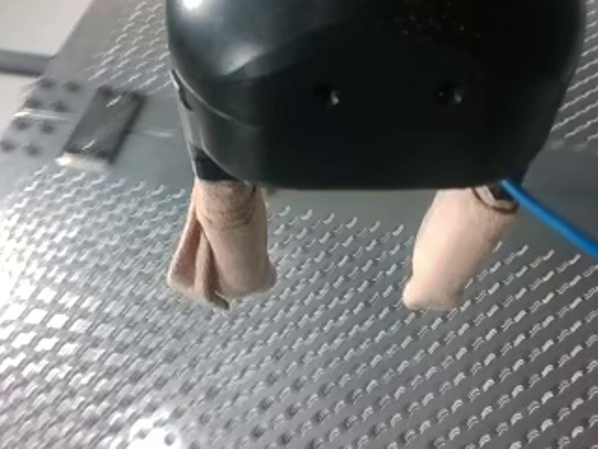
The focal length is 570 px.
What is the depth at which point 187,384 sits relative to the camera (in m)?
0.419

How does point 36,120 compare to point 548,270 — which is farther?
point 36,120

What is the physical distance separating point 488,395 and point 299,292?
159mm

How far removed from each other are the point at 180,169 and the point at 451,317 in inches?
11.00

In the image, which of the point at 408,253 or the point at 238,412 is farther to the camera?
the point at 408,253

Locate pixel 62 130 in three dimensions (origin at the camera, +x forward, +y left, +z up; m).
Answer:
(0.576, 0.235, 0.094)

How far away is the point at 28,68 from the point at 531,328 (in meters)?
0.607

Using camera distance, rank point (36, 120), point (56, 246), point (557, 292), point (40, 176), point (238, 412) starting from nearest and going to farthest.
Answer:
point (238, 412) < point (557, 292) < point (56, 246) < point (40, 176) < point (36, 120)

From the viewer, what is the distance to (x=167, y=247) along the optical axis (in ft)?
1.604

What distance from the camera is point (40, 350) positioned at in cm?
44.5

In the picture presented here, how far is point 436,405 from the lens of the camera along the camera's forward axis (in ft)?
1.296

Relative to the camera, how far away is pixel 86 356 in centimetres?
43.9

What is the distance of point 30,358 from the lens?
17.40 inches

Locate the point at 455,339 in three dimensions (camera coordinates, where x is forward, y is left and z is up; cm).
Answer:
(42.0, -11.7, -8.6)

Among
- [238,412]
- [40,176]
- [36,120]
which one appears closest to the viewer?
[238,412]

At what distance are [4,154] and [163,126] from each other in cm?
15.5

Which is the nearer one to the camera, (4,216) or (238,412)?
(238,412)

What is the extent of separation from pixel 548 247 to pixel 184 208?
31.2 cm

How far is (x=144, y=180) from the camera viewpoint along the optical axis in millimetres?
532

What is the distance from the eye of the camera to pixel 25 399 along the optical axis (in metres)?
0.424

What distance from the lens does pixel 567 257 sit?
0.451 metres

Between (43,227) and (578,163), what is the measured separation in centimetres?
47.8

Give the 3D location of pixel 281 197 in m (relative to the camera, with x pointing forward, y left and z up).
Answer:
(0.508, 0.016, 0.024)
